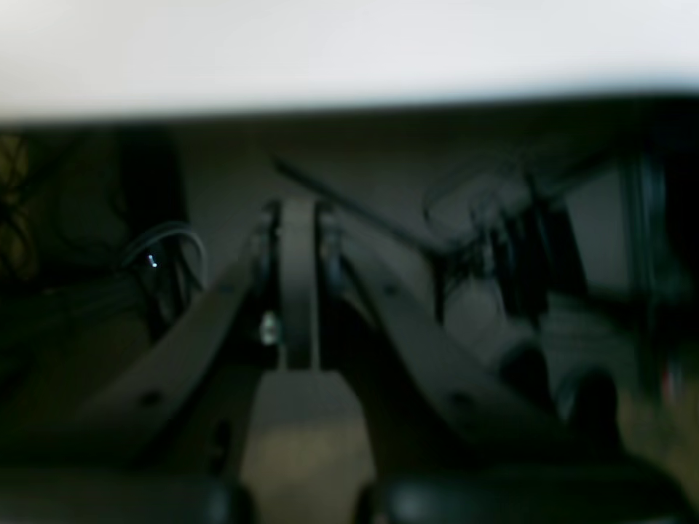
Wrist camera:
<question>Would the spot at pixel (199,341) be farther from the viewpoint than the spot at pixel (420,49)? True or false?</question>
<answer>false</answer>
<question>Is the spot at pixel (117,85) more distant from the camera than 7.9 centimetres? True or false?</question>
<answer>true</answer>
<question>How far from the camera would you say the spot at pixel (164,370) is, in cm? Reply in plain English.</question>
<answer>As far as I can tell, the spot at pixel (164,370) is 6.0 centimetres from the camera.</answer>
<question>Depth of the spot at pixel (475,55) from the viewer, in cm? Reply in plain English.</question>
<answer>The camera is separated from the spot at pixel (475,55) by 16.6 centimetres.</answer>
<question>Find the depth of the spot at pixel (121,29). Give it in cm. Reply in plain English.</question>
<answer>The range from the camera to the spot at pixel (121,29) is 13.7 centimetres.</answer>
<question>Compute the depth of the spot at pixel (245,33) in camera coordinates. Give it in cm. Reply in plain English.</question>
<answer>The camera is separated from the spot at pixel (245,33) by 14.6 centimetres.</answer>
<question>If you stretched a string from the spot at pixel (199,341) straight to the spot at pixel (121,29), how long would it be, in cm? Reply in plain English.</question>
<answer>The straight-line distance between the spot at pixel (199,341) and the spot at pixel (121,29) is 13.4 centimetres.</answer>
